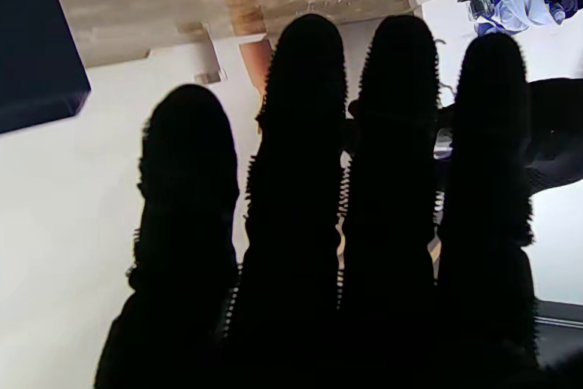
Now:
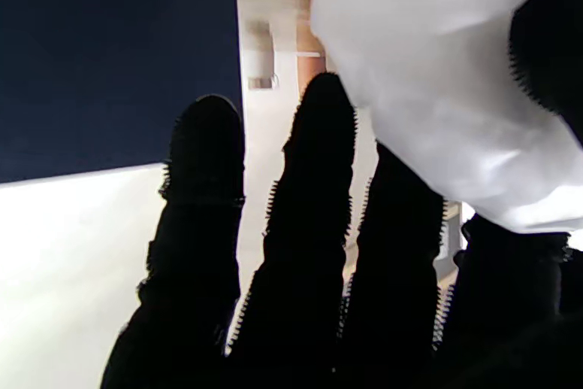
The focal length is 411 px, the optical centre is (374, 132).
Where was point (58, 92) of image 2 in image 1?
out of view
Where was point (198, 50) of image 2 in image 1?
[13, 6]
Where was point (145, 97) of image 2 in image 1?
out of view
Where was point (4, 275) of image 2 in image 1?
[3, 305]
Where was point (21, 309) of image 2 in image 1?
[28, 332]
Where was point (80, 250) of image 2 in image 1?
[70, 268]
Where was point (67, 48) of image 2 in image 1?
out of view
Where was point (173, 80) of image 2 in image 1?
out of view
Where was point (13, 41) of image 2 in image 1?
out of view
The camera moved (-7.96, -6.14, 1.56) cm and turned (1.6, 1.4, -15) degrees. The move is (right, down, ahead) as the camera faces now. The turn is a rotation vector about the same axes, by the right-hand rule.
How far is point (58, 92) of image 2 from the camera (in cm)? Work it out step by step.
Same point in image 1: out of view, so can't triangulate
Depth ≈ 14.2 cm
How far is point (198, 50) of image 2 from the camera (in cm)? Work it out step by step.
Same point in image 1: (13, 6)
Lens distortion: too large to triangulate
Depth ≈ 17.2 cm
